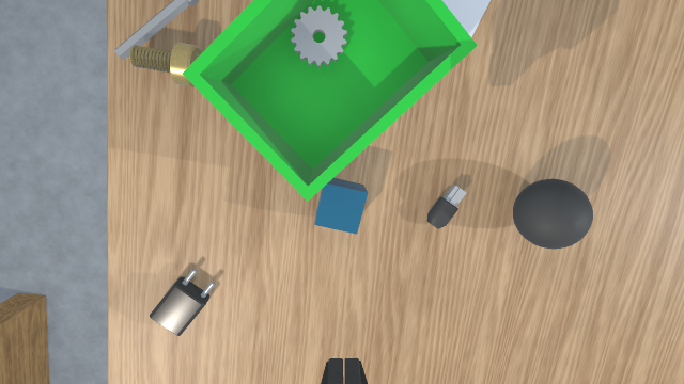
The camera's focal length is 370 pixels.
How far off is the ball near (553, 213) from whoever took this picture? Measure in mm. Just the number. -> 275
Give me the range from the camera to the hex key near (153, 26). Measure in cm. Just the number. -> 27.9
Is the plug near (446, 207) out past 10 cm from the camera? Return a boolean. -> True
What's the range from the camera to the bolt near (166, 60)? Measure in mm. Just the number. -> 271
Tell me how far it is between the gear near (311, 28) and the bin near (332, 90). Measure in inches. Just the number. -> 1.9
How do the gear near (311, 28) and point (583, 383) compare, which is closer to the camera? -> gear near (311, 28)
